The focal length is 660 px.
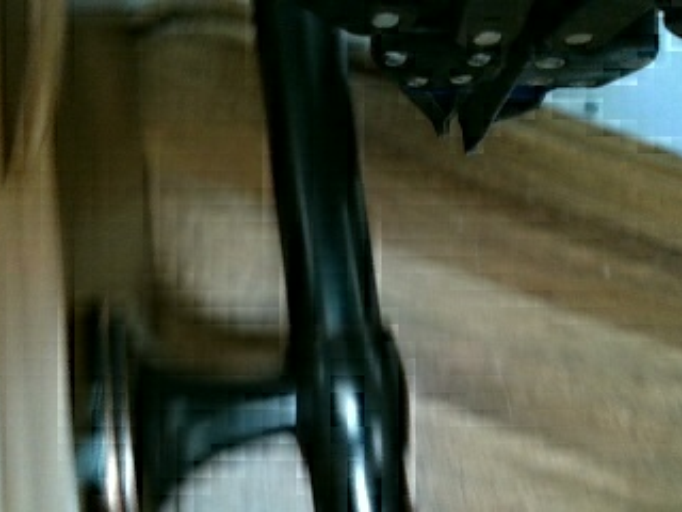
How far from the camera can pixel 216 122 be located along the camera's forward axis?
0.22 meters

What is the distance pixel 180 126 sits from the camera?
0.721 feet

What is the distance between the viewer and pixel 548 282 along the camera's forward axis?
0.22 m

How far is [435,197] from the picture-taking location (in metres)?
0.22

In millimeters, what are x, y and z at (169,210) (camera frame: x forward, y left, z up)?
(216, 56, 15)

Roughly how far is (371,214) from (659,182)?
0.334 ft

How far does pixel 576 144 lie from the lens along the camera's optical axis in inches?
9.07

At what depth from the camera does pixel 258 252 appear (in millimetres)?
216

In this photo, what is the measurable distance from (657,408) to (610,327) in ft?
0.10

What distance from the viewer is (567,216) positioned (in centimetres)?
22.6

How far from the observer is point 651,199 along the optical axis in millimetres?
230

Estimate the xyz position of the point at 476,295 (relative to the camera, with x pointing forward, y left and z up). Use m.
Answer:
(0.220, -0.045, -0.013)

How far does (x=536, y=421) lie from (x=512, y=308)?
0.04 m

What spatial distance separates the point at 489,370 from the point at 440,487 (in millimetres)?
40

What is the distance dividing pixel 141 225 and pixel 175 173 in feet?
0.07

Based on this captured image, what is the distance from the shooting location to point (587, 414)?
0.22 meters

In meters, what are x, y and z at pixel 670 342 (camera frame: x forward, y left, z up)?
(0.224, -0.111, -0.029)
